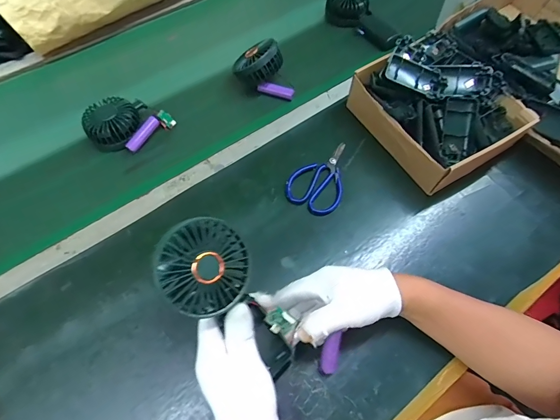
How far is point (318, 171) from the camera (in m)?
0.508
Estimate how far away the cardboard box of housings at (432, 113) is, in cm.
53.0
